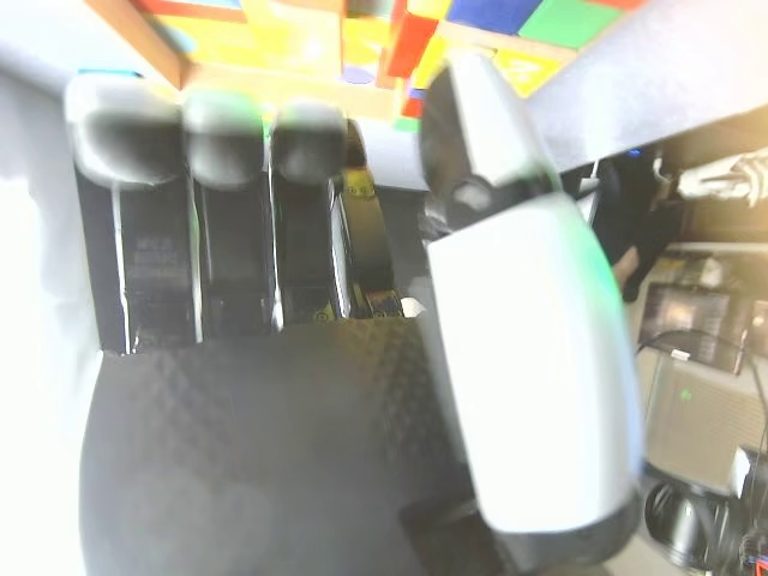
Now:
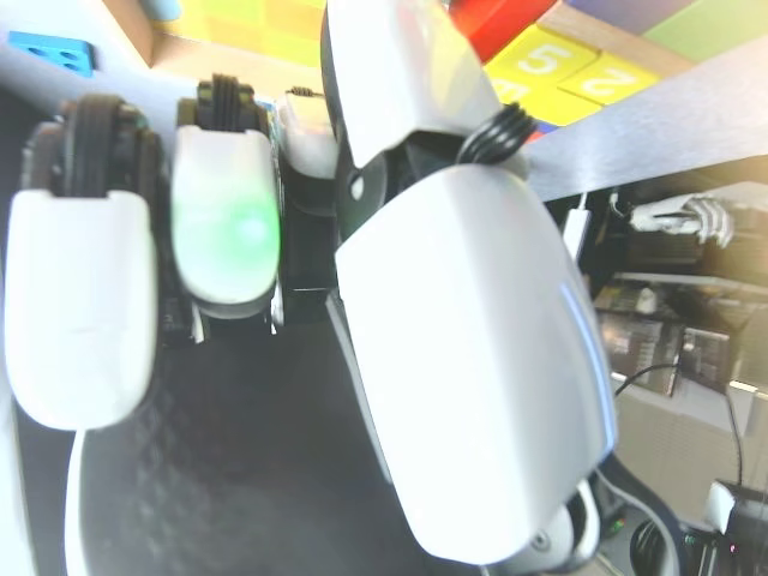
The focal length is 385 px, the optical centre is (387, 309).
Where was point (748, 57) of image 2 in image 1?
[672, 26]
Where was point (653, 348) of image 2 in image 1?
[719, 323]
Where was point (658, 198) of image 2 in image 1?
[707, 160]
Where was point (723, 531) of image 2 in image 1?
[738, 495]
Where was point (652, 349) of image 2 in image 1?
[718, 324]
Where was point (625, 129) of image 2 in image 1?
[598, 99]
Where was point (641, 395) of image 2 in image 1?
[706, 373]
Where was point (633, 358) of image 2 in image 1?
[697, 334]
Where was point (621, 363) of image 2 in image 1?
[684, 339]
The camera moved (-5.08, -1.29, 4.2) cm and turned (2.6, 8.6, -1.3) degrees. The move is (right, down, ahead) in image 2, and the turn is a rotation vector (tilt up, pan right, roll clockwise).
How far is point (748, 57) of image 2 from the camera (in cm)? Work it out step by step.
In image 1: (672, 26)
Lens distortion: too large to triangulate
Depth: about 16.5 cm
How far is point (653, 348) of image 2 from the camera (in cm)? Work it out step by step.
In image 1: (719, 323)
Lens distortion: too large to triangulate
Depth: about 161.9 cm
